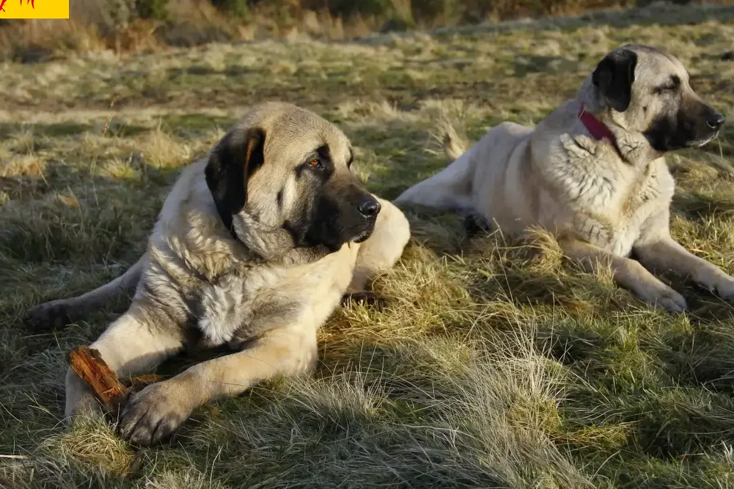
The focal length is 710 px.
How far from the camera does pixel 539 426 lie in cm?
232

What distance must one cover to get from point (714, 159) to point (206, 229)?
451cm

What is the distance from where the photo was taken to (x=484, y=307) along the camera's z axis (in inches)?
134

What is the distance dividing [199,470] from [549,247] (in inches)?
95.2

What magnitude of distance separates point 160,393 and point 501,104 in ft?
26.8

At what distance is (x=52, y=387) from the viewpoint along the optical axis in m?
2.92

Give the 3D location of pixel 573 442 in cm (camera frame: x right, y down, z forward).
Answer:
(67, 64, 228)

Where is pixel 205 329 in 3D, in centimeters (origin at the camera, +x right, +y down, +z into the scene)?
(-68, 36, 307)

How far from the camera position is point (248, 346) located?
308 centimetres

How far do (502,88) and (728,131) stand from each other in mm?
4816

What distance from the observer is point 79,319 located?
3.54 meters

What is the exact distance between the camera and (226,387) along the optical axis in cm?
273

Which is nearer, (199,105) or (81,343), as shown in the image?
(81,343)

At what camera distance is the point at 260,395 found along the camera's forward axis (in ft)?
9.02

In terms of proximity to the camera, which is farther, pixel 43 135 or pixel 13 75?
pixel 13 75

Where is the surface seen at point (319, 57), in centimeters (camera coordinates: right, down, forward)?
(-110, -431, 1641)

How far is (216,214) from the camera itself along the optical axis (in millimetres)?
3122

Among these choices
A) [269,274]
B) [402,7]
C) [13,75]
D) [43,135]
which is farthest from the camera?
[402,7]

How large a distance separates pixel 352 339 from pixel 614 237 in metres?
1.76

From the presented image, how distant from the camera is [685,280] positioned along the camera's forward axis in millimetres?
3746

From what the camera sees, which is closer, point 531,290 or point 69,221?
point 531,290

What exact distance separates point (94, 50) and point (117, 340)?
773 inches

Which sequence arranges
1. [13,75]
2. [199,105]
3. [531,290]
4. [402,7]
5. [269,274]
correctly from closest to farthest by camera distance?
[269,274] → [531,290] → [199,105] → [13,75] → [402,7]
